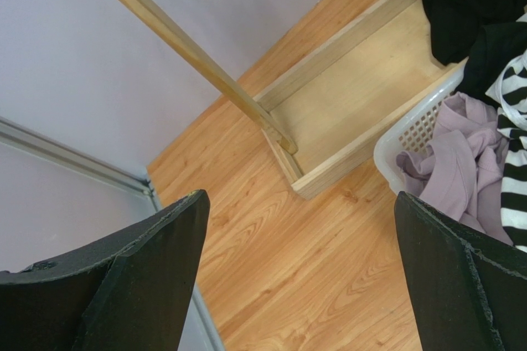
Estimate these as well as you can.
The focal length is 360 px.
- Which half of a mirrored copy of this photo contains the part of the lilac garment at pixel (454,171), right or left?
- Left.
- Poking the lilac garment at pixel (454,171) so it moves away from the image's vertical centre line: right or left side?
- Left.
